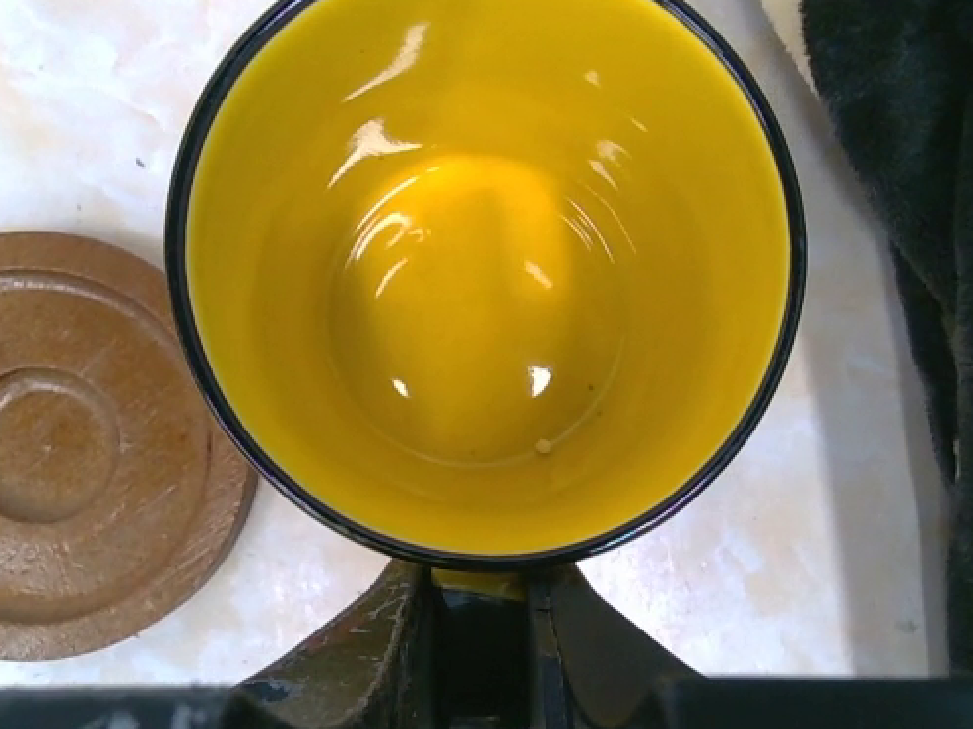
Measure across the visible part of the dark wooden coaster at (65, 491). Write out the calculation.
Actual size ~ 10.8 cm
Edge pixels: (67, 235), (67, 655)
Size in pixels = 655 - 235 = 420 px
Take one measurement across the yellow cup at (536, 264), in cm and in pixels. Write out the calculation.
Actual size ~ 8.4 cm
Edge pixels: (168, 264), (802, 264)
Size in pixels = 802 - 168 = 634 px
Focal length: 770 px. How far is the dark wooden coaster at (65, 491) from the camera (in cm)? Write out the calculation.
Depth = focal length * actual size / size in pixels = 770 * 10.8 / 420 = 19.8 cm
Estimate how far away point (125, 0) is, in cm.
20.8
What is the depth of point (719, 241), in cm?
11.8
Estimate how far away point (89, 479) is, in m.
0.200
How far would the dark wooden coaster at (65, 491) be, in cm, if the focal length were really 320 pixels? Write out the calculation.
Depth = focal length * actual size / size in pixels = 320 * 10.8 / 420 = 8.2 cm
